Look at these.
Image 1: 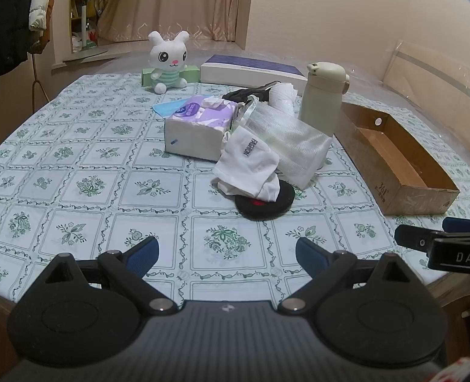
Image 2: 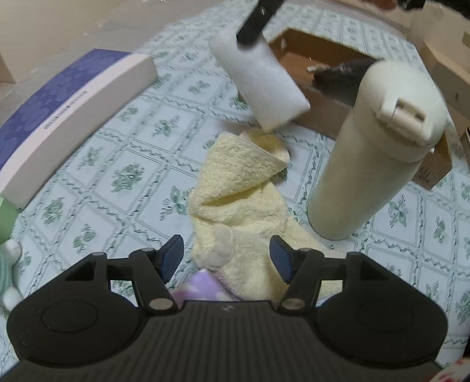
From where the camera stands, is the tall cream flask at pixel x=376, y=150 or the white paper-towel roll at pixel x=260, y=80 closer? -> tall cream flask
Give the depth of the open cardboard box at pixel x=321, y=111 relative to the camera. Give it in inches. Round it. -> 11
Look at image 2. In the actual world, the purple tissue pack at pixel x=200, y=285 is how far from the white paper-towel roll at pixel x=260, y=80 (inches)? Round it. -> 7
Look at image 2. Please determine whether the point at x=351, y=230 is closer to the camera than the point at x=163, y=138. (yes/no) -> Yes.
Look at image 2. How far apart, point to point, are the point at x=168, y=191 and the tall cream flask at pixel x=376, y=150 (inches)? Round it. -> 9
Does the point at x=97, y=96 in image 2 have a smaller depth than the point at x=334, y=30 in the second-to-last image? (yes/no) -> Yes.
